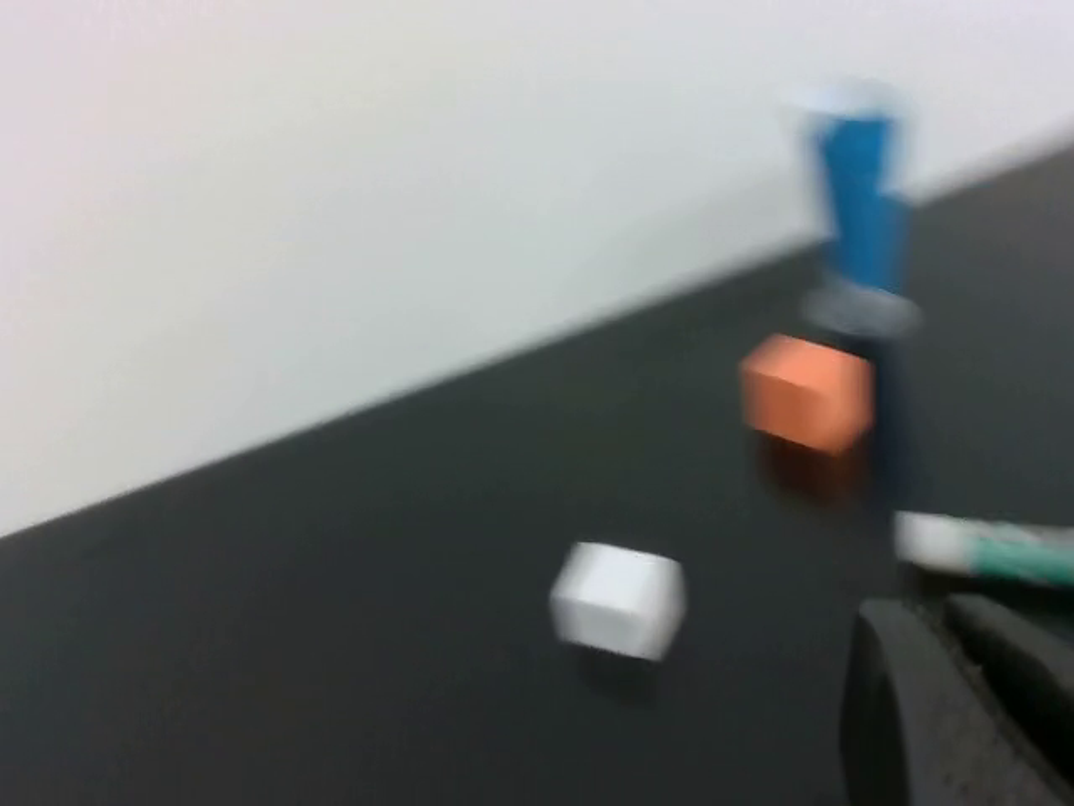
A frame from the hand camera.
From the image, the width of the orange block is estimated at 4.9 centimetres.
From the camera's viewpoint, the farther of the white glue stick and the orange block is the orange block.
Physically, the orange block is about 7.8 centimetres in length.
